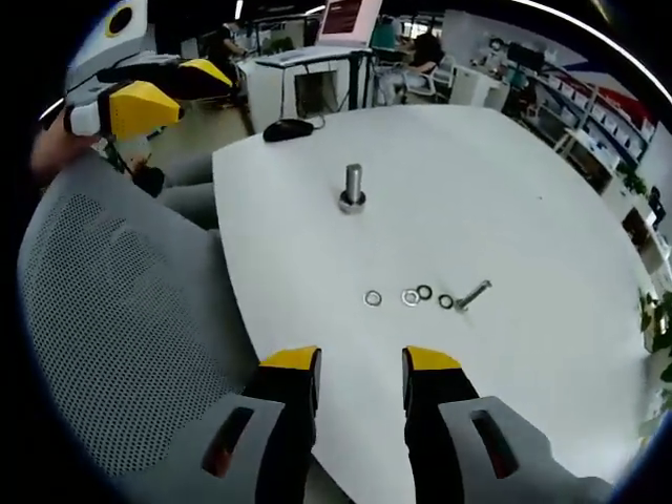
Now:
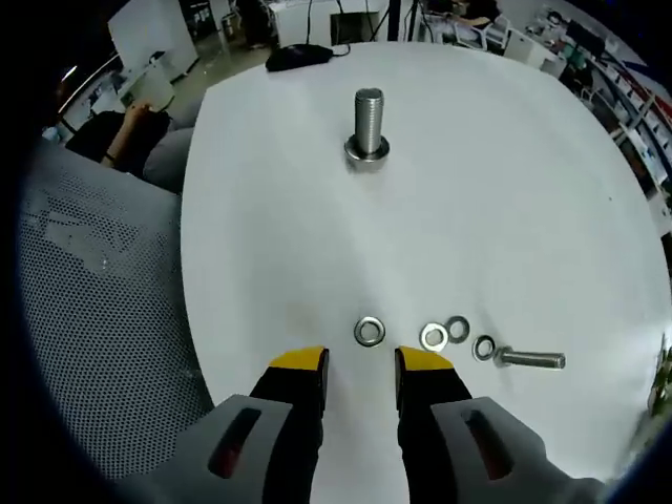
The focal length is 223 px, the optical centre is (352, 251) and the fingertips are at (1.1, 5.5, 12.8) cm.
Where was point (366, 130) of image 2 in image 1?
[353, 188]
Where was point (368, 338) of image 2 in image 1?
[371, 301]
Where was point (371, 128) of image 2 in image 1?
[355, 187]
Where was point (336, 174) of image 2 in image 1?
[333, 217]
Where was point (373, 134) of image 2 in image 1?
[356, 190]
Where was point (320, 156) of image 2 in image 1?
[322, 206]
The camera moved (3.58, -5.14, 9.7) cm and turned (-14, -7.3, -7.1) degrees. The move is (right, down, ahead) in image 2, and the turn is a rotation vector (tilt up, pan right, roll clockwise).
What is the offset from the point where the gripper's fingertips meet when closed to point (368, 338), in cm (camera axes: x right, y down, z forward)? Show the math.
Same point in image 1: (371, 301)
Lens distortion: small
Without the rotation = (371, 301) rotated by (14, 7.3, 7.1) degrees = (396, 250)
Parallax in y = 250 − 338 = -88 px
Pixels from centre = 250 − 251 = -1 px
Depth = (focal length × move down − pixels from centre × move ahead) ÷ parallax = (223 × (-5.14) − (-1) × 9.7) ÷ (-88) = (-1146.22 − (-9.7)) ÷ (-88) = -1136.52 ÷ (-88) = 12.9 cm
Right of the camera ≈ 1.0 cm
Down from the camera ≈ 5.4 cm
Offset = (right, down, depth) − fingertips = (1.0, 5.4, 12.9) − (1.1, 5.5, 12.8) = (-0.1, -0.1, 0.1) cm
Between the fingers? yes
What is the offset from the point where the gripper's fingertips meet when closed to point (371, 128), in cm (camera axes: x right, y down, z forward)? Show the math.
Same point in image 1: (355, 187)
Lens distortion: large, but it has little effect on this depth
Without the rotation = (355, 187) rotated by (14, 7.3, 7.1) degrees = (398, 124)
Parallax in x = 398 − 371 = 27 px
Pixels from centre = 398 − 352 = 46 px
Depth = (focal length × move right − pixels from centre × move ahead) ÷ parallax = (223 × 3.58 − 46 × 9.7) ÷ 27 = (798.34 − 446.2) ÷ 27 = 352.14 ÷ 27 = 13.0 cm
Right of the camera ≈ 1.2 cm
Down from the camera ≈ -8.0 cm
Offset = (right, down, depth) − fingertips = (1.2, -8.0, 13.0) − (1.1, 5.5, 12.8) = (0.1, -13.5, 0.2) cm
Between the fingers? no
